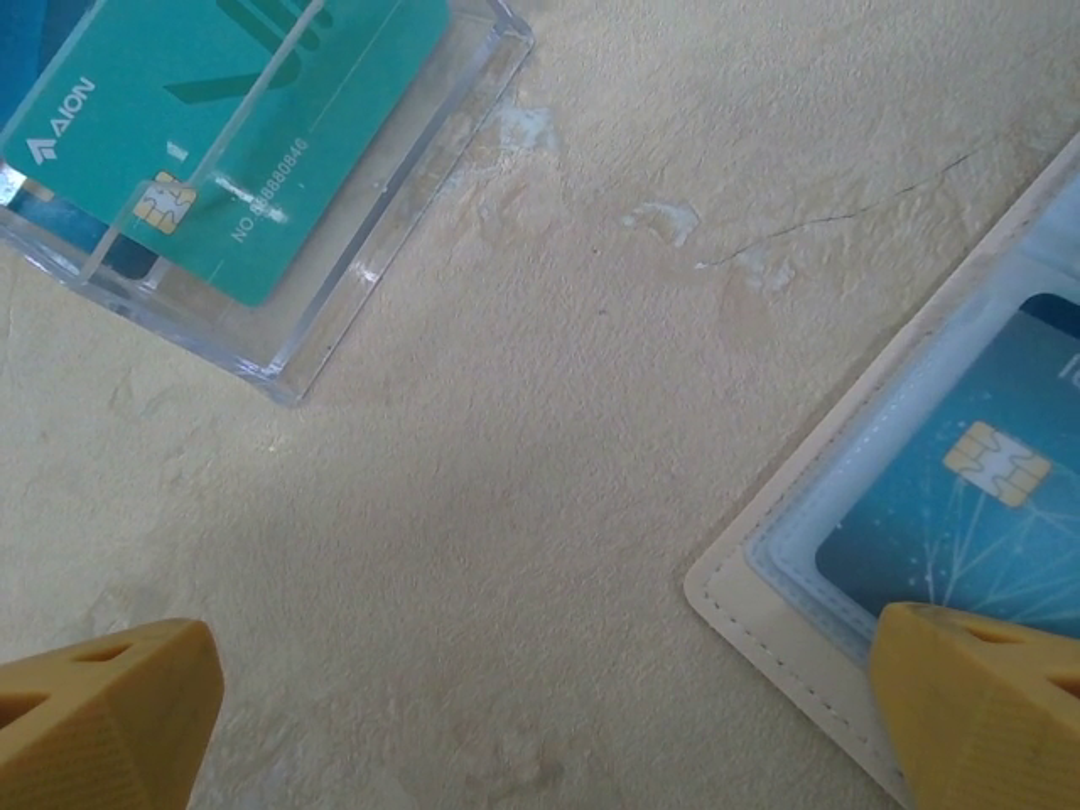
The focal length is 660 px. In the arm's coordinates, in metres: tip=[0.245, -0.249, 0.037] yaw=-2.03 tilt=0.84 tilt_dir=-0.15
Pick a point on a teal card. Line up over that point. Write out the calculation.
Teal card: at (132, 102)
Going straight down, the gripper lands at: (581, 639)
Offset right in the picture ~ -0.078 m
Offset up in the picture ~ 0.100 m
Picture right, in the arm's axes = (cos(yaw), sin(yaw)) = (cos(-2.03), sin(-2.03)) = (-0.443, -0.896)
Picture up, in the arm's axes = (-sin(yaw), cos(yaw)) = (0.896, -0.443)
Move = offset right * picture right + offset up * picture up = -0.078 * (-0.443, -0.896) + 0.100 * (0.896, -0.443) = (0.124, 0.026) m
Goal = tip + move = (0.245, -0.249) + (0.124, 0.026) = (0.369, -0.223) m
Length of the move = sqrt(0.124**2 + 0.026**2) = 0.127 m
Lined up to begin with (within 0.02 m)? 0.127 >= 0.02, so no
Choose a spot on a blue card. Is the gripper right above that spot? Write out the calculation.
Blue card: at (966, 523)
Going straight down, the gripper lands at: (581, 639)
Offset right in the picture ~ 0.060 m
Offset up in the picture ~ 0.016 m
Picture right, in the arm's axes = (cos(yaw), sin(yaw)) = (cos(-2.03), sin(-2.03)) = (-0.443, -0.896)
Picture up, in the arm's axes = (-sin(yaw), cos(yaw)) = (0.896, -0.443)
Move = offset right * picture right + offset up * picture up = 0.060 * (-0.443, -0.896) + 0.016 * (0.896, -0.443) = (-0.012, -0.061) m
Goal = tip + move = (0.245, -0.249) + (-0.012, -0.061) = (0.233, -0.310) m
Length of the move = sqrt((-0.012)**2 + (-0.061)**2) = 0.062 m
Lined up (within 0.02 m)? 0.062 >= 0.02, so no
